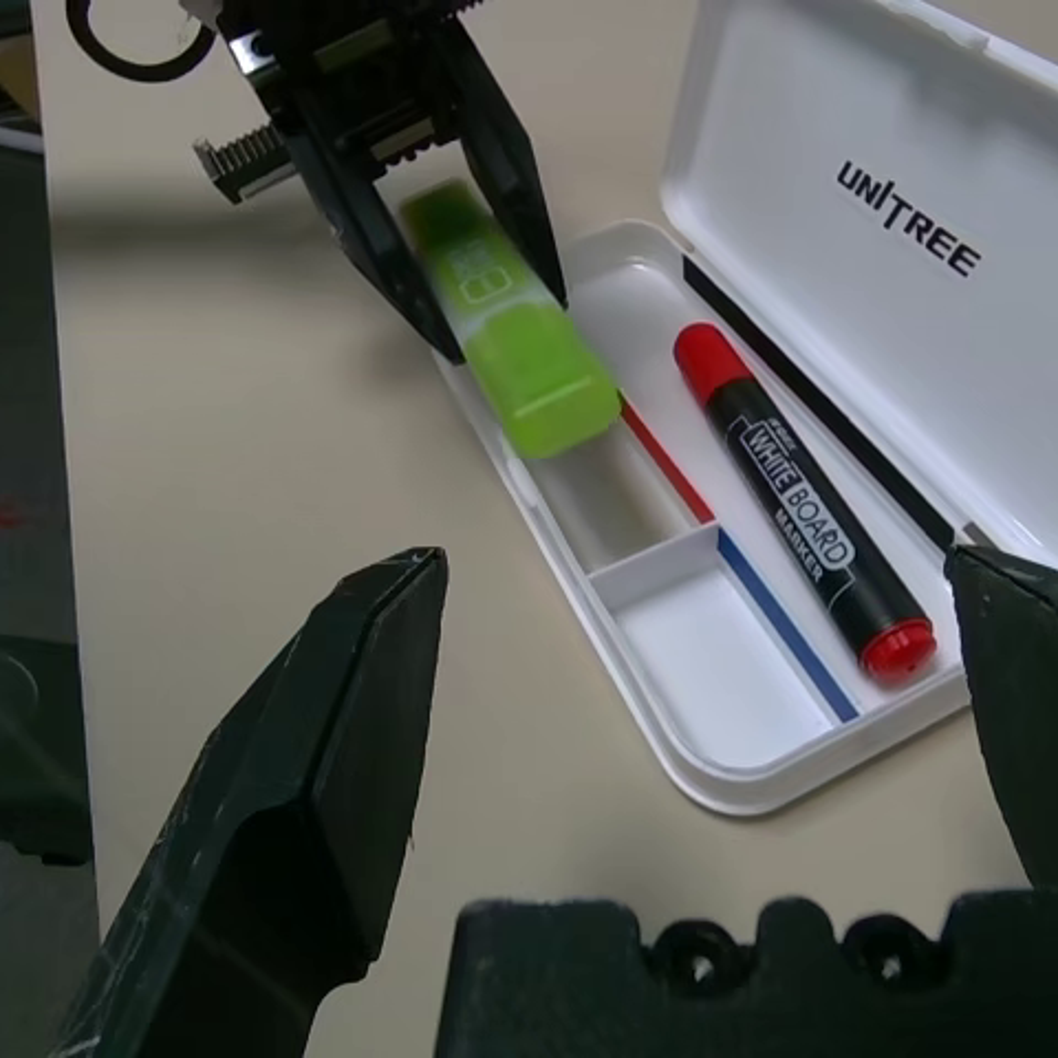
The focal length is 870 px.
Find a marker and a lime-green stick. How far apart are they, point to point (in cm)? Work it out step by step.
Marker: at (871, 605), depth ≈ 18.7 cm
Lime-green stick: at (547, 386), depth ≈ 19.2 cm
Difference across the image ≈ 8.5 cm
Depth difference = 19.2 - 18.7 = 0.5 cm
Total distance = sqrt(difference across the image^2 + depth difference^2) = sqrt(8.5^2 + 0.5^2) = 8.5 cm
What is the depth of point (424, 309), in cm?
21.2
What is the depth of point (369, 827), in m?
0.089
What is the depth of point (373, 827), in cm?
9.0
